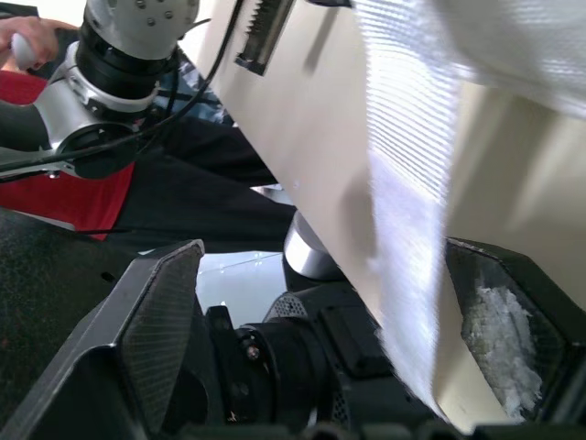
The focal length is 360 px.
From the viewpoint of this photo, the surface at column 56, row 156 is 25cm away.
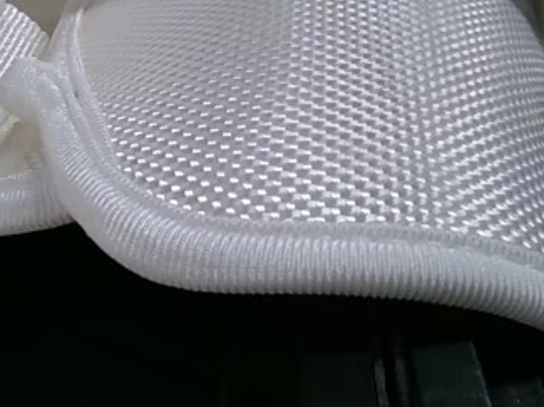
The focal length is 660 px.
From the viewpoint of this photo, the surface at column 19, row 92 is 9cm away.
